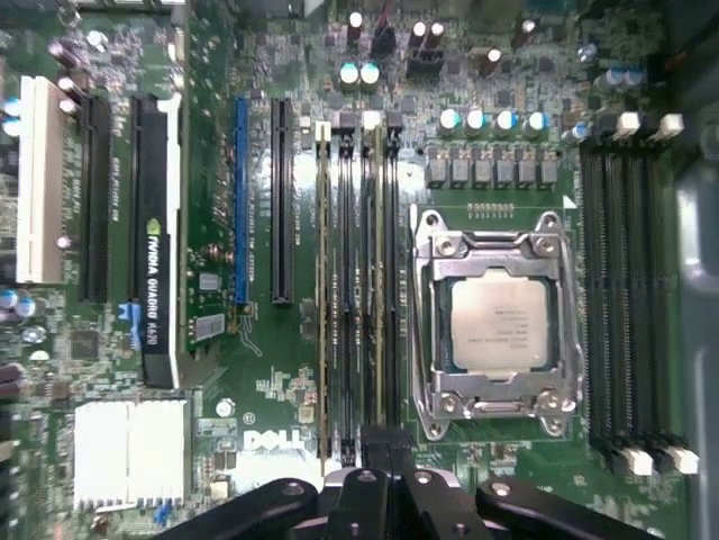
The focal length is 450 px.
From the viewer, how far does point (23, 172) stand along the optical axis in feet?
0.595

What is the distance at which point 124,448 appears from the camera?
0.184 metres

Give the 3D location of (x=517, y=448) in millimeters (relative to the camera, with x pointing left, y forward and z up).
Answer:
(-73, 202, -78)

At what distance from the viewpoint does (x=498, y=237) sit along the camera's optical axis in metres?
0.201

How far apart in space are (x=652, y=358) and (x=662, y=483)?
58mm

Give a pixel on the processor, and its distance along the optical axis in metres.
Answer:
(498, 322), 0.197 metres

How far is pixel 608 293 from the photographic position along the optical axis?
0.206 metres

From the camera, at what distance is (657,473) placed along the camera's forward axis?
0.205 m

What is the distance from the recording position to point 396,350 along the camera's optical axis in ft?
0.654

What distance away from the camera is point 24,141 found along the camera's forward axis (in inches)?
7.19

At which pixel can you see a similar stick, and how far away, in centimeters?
[326, 282], 20.0 centimeters

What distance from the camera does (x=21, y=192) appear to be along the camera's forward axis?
181 millimetres

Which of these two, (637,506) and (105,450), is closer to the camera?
(105,450)

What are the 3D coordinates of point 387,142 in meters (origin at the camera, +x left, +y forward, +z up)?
(-0.013, 0.199, 0.060)

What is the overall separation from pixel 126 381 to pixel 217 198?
96mm

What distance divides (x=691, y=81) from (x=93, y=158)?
271 mm

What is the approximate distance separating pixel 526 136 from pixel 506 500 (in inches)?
6.53
